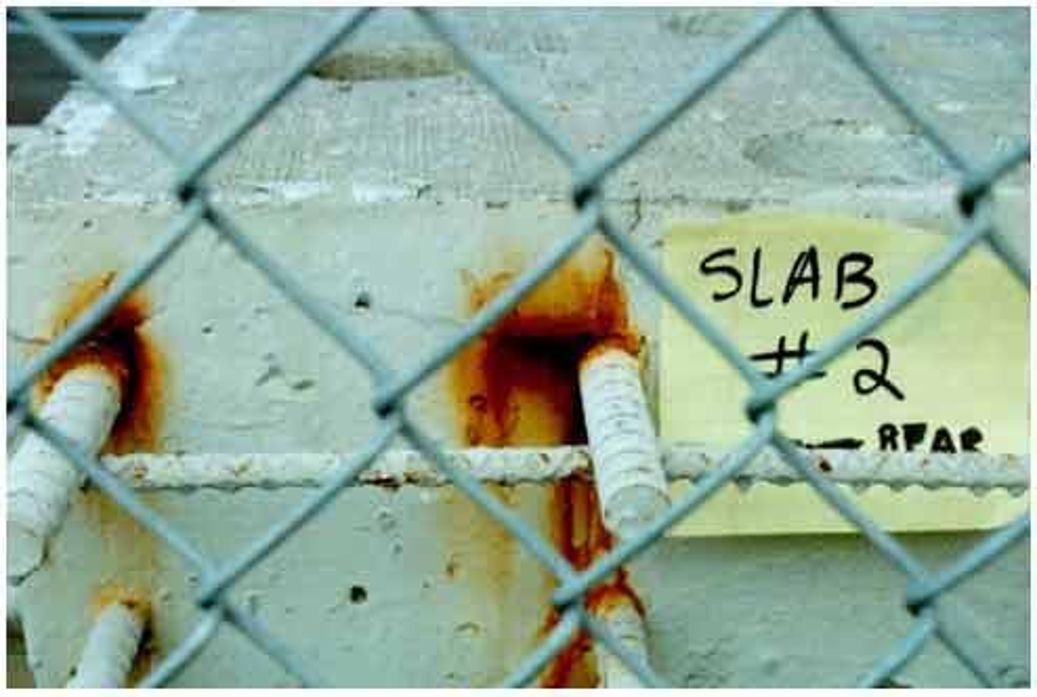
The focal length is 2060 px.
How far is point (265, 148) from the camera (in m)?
0.535
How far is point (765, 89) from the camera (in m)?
0.602
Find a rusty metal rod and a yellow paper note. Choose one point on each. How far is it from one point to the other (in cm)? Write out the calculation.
Rusty metal rod: pixel (561, 469), depth ≈ 48.6 cm
Yellow paper note: pixel (865, 385), depth ≈ 51.4 cm
Difference across the image ≈ 7.9 cm
Depth difference = 51.4 - 48.6 = 2.8 cm
Distance = √(difference across the image² + depth difference²) = √(7.9² + 2.8²) = 8.4 cm
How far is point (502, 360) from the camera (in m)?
0.513
